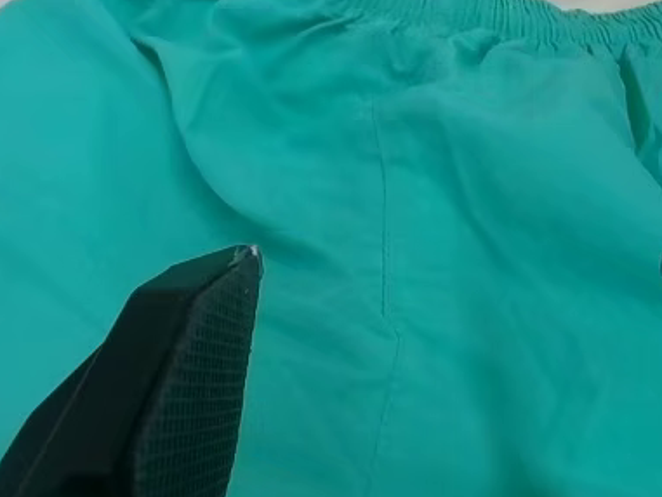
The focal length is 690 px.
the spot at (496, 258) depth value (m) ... 0.185
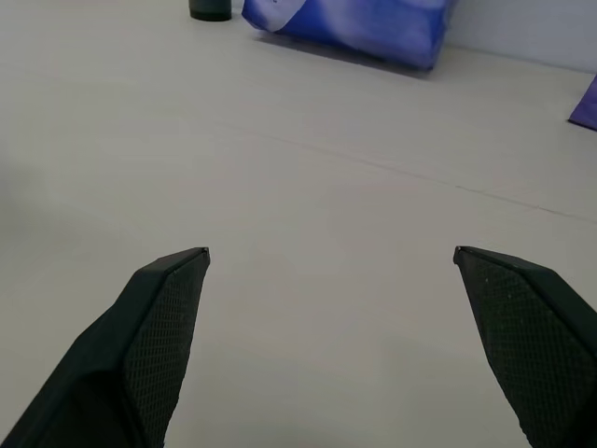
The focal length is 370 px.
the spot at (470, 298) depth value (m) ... 0.095
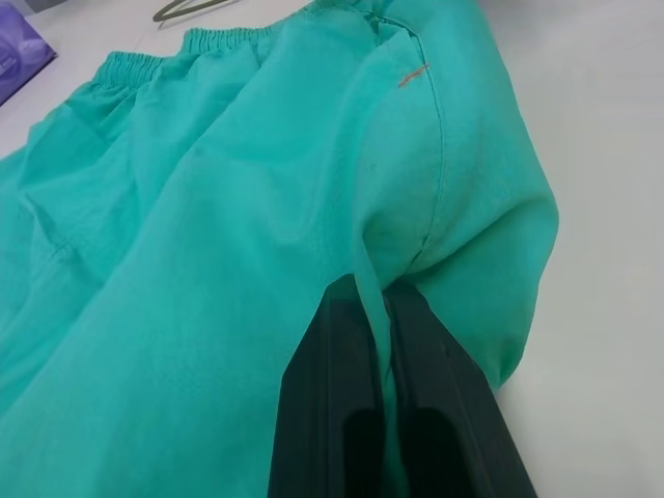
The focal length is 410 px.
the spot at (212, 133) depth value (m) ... 0.158
